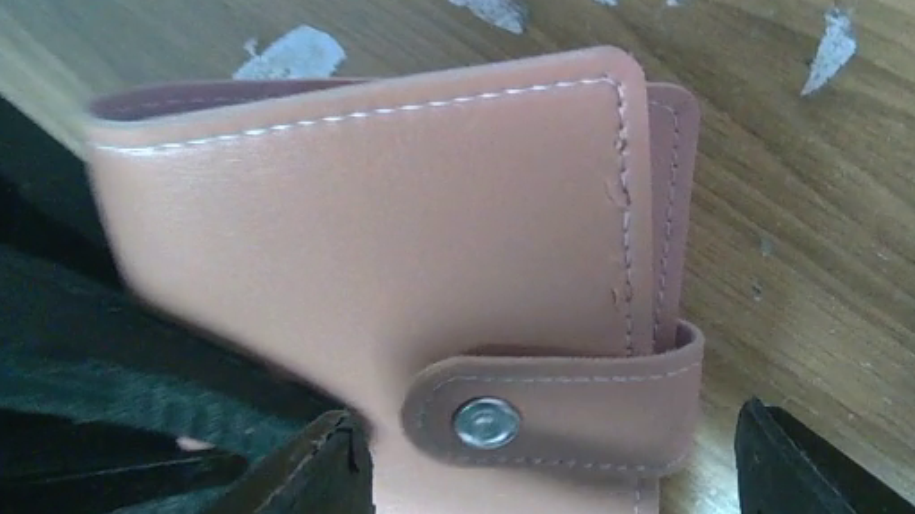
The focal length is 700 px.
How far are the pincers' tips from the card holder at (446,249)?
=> I'd put it at 31mm.
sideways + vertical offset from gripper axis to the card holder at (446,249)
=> Go 14mm to the left and 27mm up.
